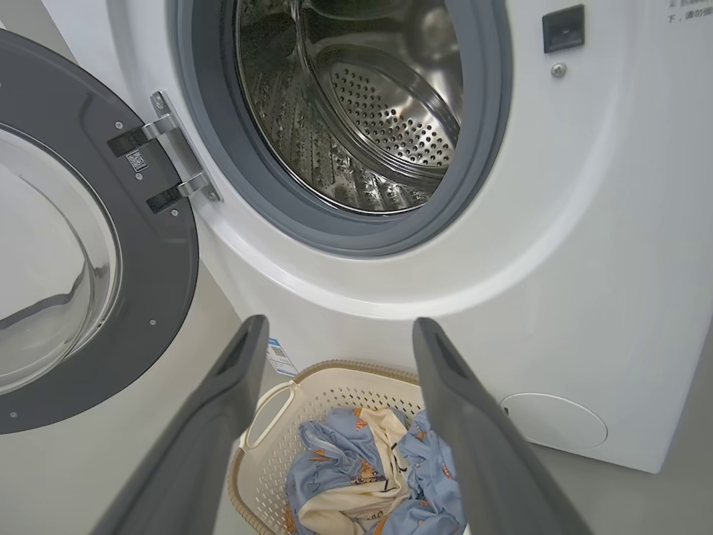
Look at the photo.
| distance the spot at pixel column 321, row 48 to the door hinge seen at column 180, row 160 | 325 millimetres |
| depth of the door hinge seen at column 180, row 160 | 427 millimetres |
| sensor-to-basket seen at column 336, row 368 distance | 518 millimetres |
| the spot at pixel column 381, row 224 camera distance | 401 millimetres |
